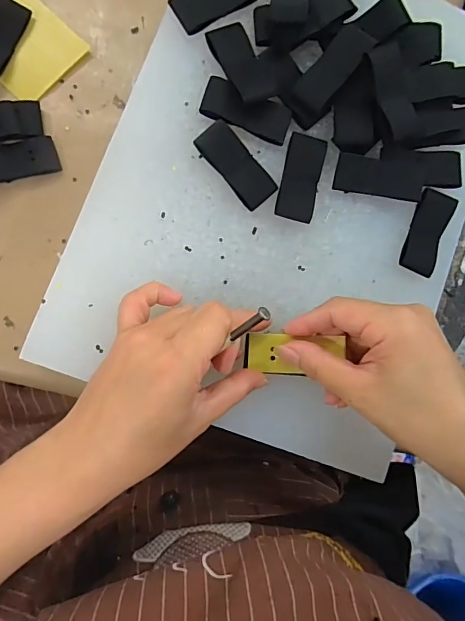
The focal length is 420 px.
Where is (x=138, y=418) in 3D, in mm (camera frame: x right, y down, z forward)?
(-47, 55, 209)

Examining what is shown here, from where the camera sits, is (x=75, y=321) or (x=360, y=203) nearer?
(x=75, y=321)

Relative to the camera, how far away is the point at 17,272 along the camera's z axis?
0.950ft

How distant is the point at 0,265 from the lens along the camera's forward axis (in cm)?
28.9

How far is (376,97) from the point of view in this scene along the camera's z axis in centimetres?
27.6

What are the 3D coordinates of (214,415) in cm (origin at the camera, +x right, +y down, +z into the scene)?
(-1.1, 6.1, 24.3)

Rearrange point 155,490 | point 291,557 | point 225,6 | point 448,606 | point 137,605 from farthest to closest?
point 448,606 → point 155,490 → point 225,6 → point 291,557 → point 137,605

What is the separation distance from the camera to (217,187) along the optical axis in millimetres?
281

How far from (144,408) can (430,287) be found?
0.221 m

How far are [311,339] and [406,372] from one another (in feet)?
0.221

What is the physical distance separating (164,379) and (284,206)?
0.484 ft

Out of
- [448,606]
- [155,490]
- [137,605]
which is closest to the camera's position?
[137,605]

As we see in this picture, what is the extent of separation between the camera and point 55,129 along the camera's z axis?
0.299 metres

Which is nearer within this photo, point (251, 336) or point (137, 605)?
point (137, 605)

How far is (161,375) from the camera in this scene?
20.4 centimetres

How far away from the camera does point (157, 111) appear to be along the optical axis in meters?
0.276

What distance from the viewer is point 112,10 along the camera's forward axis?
313 millimetres

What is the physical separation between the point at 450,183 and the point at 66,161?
28.1cm

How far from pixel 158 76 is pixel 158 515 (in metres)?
0.316

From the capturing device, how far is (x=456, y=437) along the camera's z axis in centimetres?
22.3

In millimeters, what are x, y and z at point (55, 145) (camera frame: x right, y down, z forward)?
(-129, -120, 298)

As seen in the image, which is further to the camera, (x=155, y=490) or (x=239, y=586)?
(x=155, y=490)

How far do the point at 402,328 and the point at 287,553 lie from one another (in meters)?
0.149
